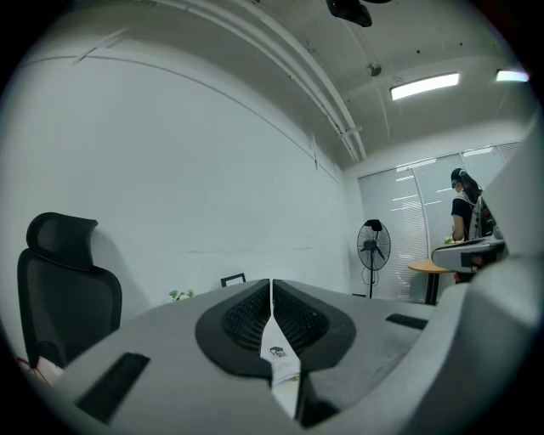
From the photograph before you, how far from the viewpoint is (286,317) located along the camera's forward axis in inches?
3.35

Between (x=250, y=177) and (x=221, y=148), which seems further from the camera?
(x=250, y=177)

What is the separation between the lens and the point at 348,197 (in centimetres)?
240.1

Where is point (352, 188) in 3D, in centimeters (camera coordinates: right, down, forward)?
(167.8, -62.1, 236.3)

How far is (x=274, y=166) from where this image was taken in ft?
3.169

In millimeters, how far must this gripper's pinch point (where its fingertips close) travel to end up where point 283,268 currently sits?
809

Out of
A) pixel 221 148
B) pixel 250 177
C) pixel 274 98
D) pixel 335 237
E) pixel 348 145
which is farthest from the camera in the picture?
pixel 348 145

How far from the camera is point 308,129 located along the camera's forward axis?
5.512ft

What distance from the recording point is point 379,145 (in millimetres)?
1973

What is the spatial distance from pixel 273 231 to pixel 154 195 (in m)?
0.679

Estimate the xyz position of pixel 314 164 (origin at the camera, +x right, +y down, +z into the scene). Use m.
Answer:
(0.565, -0.694, 1.536)

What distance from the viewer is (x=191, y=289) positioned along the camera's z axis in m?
0.460

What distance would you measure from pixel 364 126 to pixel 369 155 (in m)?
0.815

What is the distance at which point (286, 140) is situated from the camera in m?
1.171

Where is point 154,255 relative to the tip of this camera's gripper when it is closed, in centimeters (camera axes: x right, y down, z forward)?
(-46.2, 9.2, 27.9)

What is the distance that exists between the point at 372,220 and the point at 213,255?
7.011 ft

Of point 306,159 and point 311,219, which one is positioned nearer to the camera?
point 311,219

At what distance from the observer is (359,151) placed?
2.037 metres

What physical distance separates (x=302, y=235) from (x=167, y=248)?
940 millimetres

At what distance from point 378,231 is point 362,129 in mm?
2332

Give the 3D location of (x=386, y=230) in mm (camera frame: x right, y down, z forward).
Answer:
(1868, 203, 1669)

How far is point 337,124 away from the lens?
1491mm

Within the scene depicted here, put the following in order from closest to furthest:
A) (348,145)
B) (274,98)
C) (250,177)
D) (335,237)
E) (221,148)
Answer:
1. (221,148)
2. (250,177)
3. (274,98)
4. (335,237)
5. (348,145)

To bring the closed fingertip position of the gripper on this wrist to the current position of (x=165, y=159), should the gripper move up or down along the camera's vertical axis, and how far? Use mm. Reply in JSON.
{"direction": "up", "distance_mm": 320}

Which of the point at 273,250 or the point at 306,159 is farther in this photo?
the point at 306,159

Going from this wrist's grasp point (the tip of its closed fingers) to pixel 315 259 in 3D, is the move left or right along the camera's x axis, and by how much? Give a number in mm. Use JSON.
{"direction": "right", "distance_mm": 426}

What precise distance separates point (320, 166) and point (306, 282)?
1.468 m
